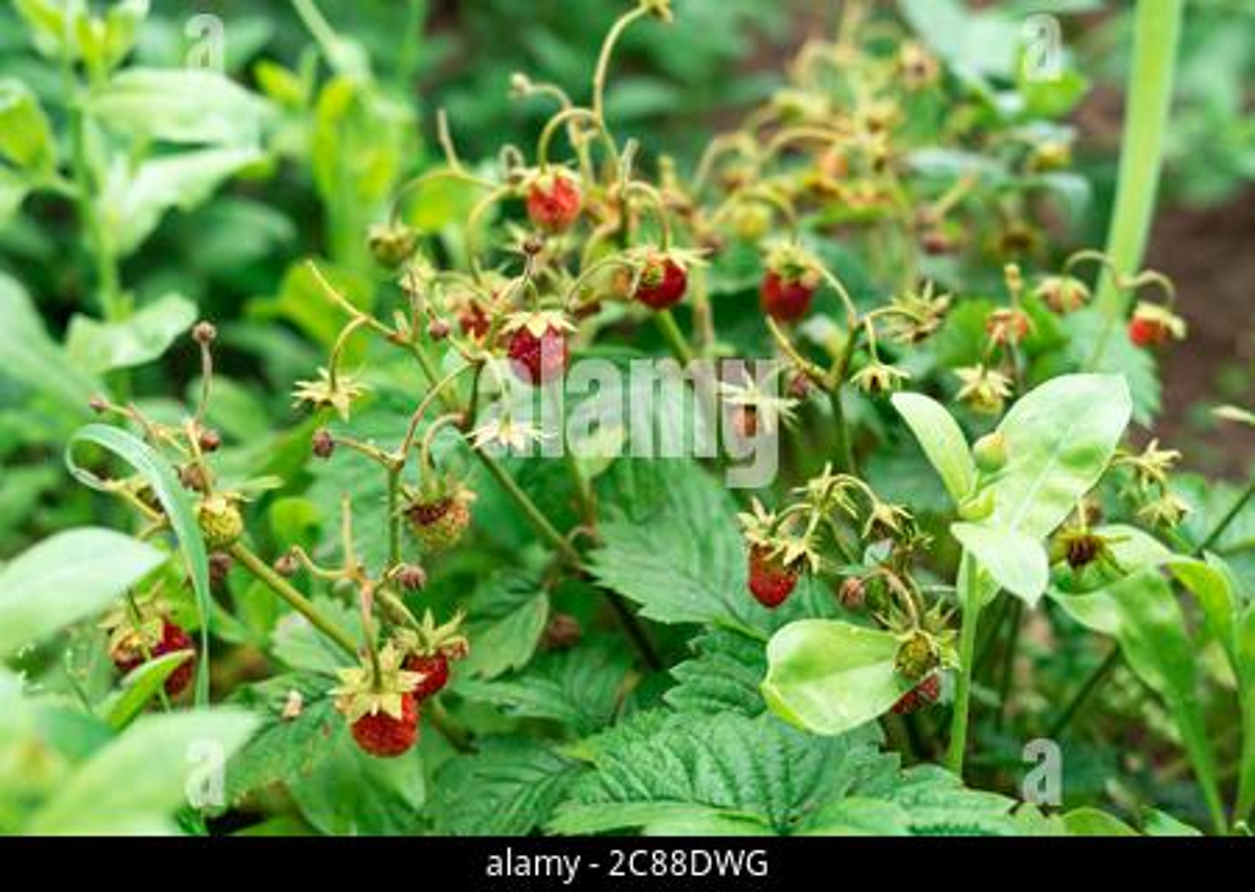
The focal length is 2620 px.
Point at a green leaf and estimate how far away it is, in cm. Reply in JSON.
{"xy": [715, 776], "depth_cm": 44.0}
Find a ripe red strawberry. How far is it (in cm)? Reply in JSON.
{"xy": [163, 650], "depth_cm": 46.0}
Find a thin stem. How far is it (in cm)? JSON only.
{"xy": [963, 662], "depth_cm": 44.8}
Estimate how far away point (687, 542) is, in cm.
51.2
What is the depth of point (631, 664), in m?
0.53
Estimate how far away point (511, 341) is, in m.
0.47
